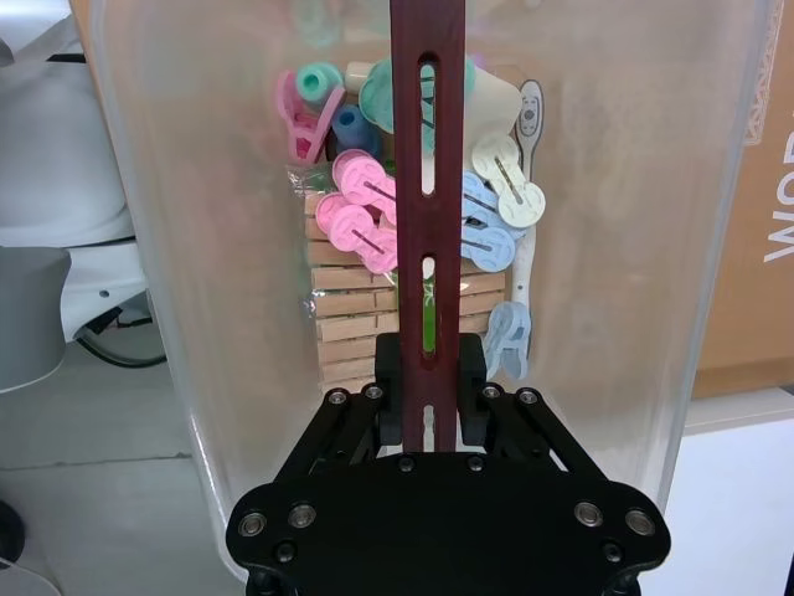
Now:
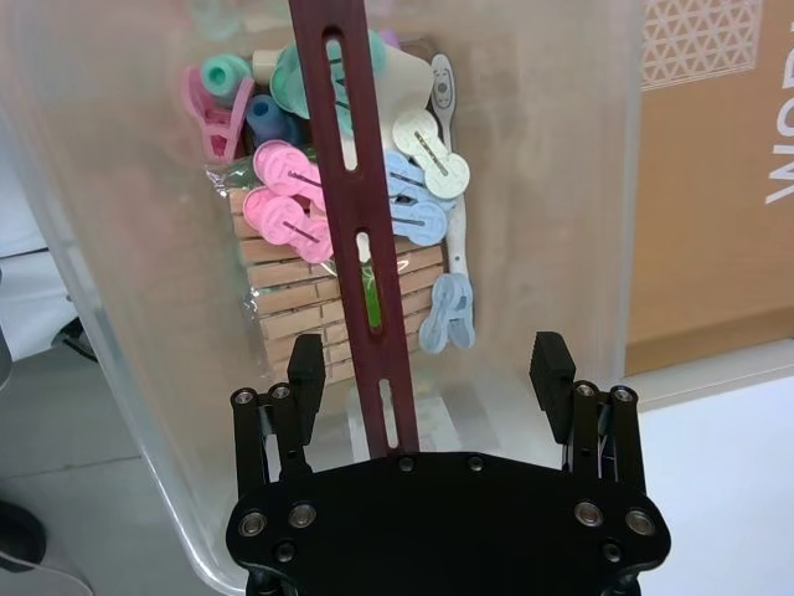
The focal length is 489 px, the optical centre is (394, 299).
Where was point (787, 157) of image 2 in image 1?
[784, 222]
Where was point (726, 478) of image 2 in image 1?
[718, 513]
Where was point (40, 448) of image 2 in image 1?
[33, 443]
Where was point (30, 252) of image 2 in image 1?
[87, 246]
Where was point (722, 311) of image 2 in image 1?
[722, 354]
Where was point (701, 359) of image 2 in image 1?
[700, 398]
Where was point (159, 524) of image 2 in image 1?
[142, 531]
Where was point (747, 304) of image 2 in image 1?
[744, 350]
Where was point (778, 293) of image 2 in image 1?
[772, 343]
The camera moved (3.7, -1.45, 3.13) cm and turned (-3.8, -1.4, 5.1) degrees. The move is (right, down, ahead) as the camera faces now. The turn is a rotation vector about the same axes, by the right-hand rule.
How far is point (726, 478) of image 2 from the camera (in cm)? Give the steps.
In image 1: (718, 513)
Lens distortion: small
Corrected for the turn = (718, 513) rotated by (3.8, 1.4, -5.1) degrees = (744, 449)
Parallax in y = 449 - 478 = -29 px
Pixels from centre = 449 - 299 = 150 px
Depth = (focal length * move down - pixels from centre * move ahead) / parallax = (489 * (-1.45) - 150 * 3.13) / (-29) = (-709.05 - 469.5) / (-29) = -1178.55 / (-29) = 40.6 cm
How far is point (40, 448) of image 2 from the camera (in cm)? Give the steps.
In image 1: (33, 443)
Lens distortion: small
Corrected for the turn = (33, 443) rotated by (3.8, 1.4, -5.1) degrees = (70, 436)
Parallax in x = 70 - 40 = 30 px
Pixels from centre = 70 - 394 = -324 px
Depth = (focal length * move right - pixels from centre * move ahead) / parallax = (489 * 3.7 - (-324) * 3.13) / 30 = (1809.3 - (-1014.12)) / 30 = 2823.42 / 30 = 94.1 cm
